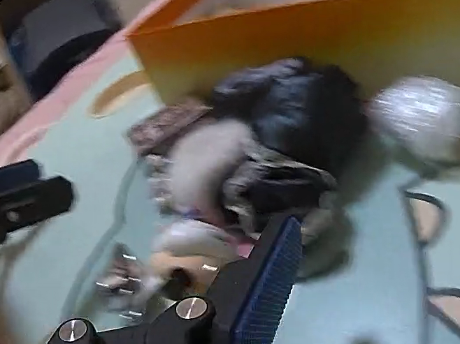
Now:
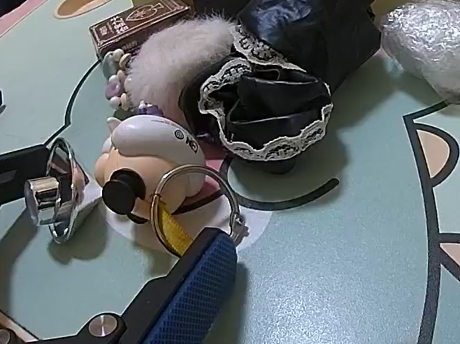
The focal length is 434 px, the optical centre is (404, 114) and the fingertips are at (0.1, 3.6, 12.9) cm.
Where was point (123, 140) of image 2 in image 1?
[171, 244]
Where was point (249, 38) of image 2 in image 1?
[259, 144]
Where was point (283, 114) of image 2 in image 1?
[295, 207]
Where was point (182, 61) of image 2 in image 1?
[209, 166]
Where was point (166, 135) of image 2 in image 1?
[205, 238]
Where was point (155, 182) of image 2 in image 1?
[200, 276]
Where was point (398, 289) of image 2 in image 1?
[398, 338]
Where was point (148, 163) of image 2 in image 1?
[194, 260]
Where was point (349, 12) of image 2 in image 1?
[338, 108]
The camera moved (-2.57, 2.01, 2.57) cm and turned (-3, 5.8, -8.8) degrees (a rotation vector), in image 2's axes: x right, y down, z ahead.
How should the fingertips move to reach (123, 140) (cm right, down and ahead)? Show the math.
Same point in image 1: (171, 244)
Lens distortion: too large to triangulate
Depth ≈ 11.0 cm
Right of the camera ≈ -8.5 cm
Down from the camera ≈ 0.8 cm
Offset = (right, down, depth) − fingertips = (-8.5, 0.8, 11.0) − (0.1, 3.6, 12.9) = (-8.6, -2.8, -1.9) cm
Would the fingertips close on that exact spot? no
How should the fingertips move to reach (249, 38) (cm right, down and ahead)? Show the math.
Same point in image 1: (259, 144)
Lens distortion: too large to triangulate
Depth ≈ 14.9 cm
Right of the camera ≈ -5.6 cm
Down from the camera ≈ -2.8 cm
Offset = (right, down, depth) − fingertips = (-5.6, -2.8, 14.9) − (0.1, 3.6, 12.9) = (-5.7, -6.4, 2.0) cm
Would the fingertips close on that exact spot? no
